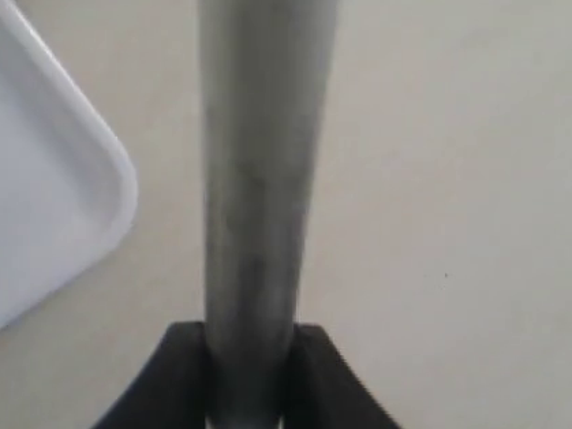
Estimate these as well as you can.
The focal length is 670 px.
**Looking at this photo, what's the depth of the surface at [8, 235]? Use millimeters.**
246 mm

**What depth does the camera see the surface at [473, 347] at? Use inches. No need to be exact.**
12 in

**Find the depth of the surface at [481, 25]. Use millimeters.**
261 mm

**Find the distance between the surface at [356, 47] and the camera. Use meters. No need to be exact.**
0.25 m

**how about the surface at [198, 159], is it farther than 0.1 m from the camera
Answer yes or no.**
yes

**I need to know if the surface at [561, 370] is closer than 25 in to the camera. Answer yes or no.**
yes

